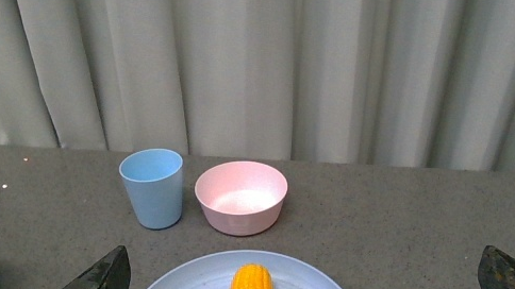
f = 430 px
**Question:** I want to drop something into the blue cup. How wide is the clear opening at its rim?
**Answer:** approx. 0.075 m

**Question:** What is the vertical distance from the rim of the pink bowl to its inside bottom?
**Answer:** approx. 0.042 m

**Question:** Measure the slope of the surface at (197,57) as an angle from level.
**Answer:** approx. 86 degrees

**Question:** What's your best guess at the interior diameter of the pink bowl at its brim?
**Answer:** approx. 0.118 m

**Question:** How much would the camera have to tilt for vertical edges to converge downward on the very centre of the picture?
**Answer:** approx. 62 degrees

